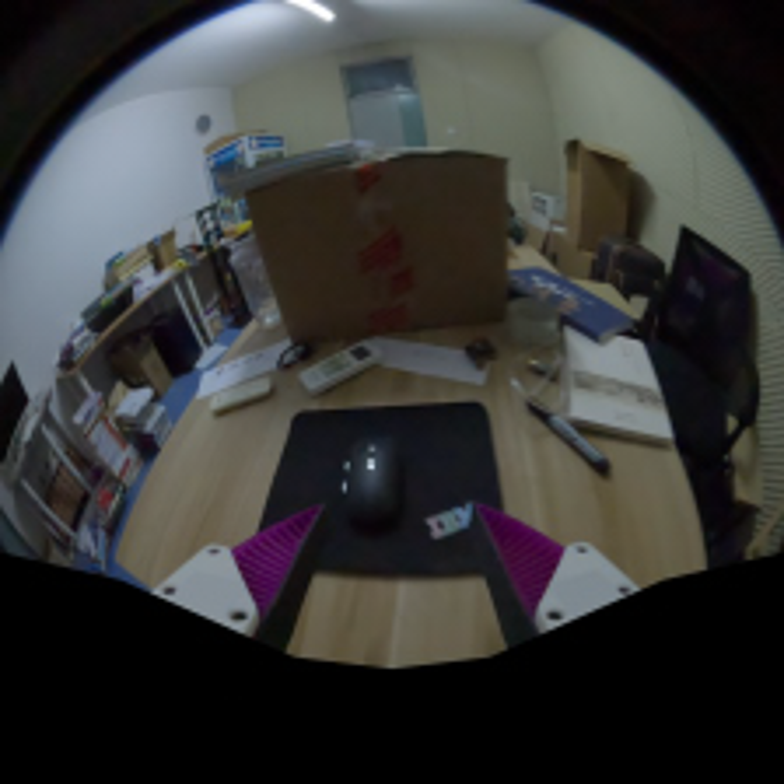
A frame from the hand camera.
Q1. If the camera wanted to lean toward the notebook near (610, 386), which way would it lean, right or left? Return JSON.
A1. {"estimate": "right"}

Q2. When sorting by increasing size, is it an error if the large cardboard box near (411, 239) comes earlier than the mouse? Return JSON.
A2. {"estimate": "yes"}

Q3. If the mouse is to end up where the notebook is now, must it go right or left in the camera view? Return JSON.
A3. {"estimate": "right"}

Q4. Would a sleeve tailored to the large cardboard box near (411, 239) be too loose on the mouse? Return JSON.
A4. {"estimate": "yes"}

